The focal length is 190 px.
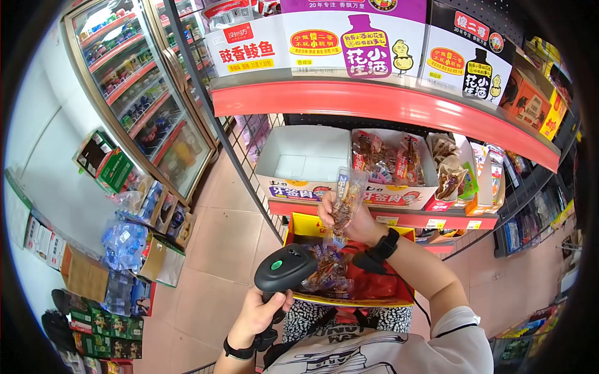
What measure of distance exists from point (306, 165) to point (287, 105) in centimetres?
51.8

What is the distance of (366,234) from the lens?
0.323m

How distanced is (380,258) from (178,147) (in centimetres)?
150.6

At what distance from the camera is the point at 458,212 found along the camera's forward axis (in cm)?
39.0

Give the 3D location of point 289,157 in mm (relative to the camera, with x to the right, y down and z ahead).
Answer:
(-24, -85, 563)

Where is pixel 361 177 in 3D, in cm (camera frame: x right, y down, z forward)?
(10.2, -1.4, 29.2)

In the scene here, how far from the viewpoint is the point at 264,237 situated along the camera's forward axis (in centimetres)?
120.2

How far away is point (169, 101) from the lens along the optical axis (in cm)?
181.7

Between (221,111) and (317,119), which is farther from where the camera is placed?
(221,111)

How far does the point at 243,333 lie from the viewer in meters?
0.227

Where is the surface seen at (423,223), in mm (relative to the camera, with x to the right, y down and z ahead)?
(336, 99, 420)

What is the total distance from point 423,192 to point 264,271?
0.359 m

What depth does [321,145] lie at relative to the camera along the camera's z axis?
51.3cm

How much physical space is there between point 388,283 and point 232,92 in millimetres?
1093

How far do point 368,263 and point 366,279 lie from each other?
236mm

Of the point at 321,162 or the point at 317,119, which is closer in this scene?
the point at 321,162

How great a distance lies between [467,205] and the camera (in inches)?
14.39

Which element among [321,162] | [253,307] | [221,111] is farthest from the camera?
[221,111]

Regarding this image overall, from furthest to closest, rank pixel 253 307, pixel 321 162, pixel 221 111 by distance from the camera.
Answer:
pixel 221 111 → pixel 321 162 → pixel 253 307

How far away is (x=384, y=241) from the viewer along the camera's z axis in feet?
1.008

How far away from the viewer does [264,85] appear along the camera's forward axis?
0.853 m

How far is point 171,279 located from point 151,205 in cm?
52.1
